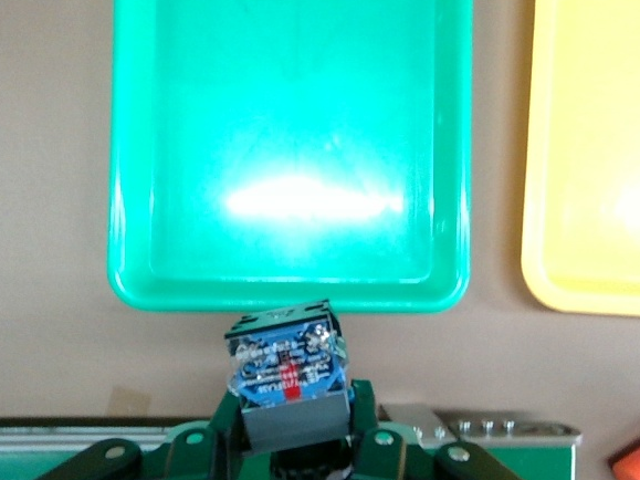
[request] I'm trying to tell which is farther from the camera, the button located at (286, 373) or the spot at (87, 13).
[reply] The spot at (87, 13)
